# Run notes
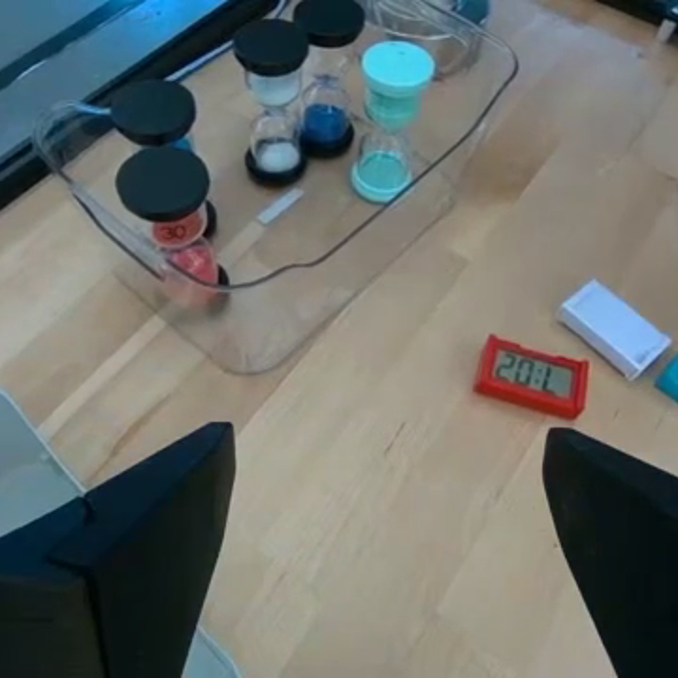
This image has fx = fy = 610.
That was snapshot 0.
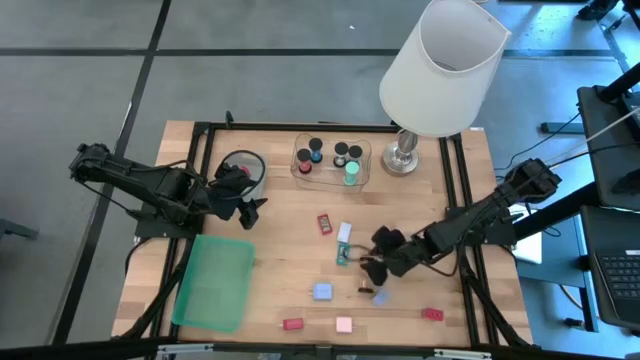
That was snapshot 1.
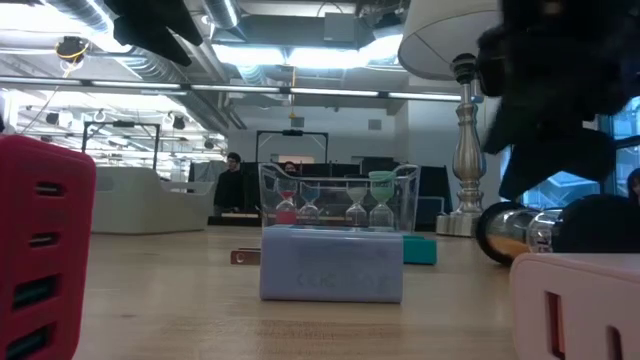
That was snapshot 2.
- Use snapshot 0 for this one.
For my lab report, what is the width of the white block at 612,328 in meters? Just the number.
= 0.037
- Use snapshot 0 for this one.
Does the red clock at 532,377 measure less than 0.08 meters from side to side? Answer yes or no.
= Yes
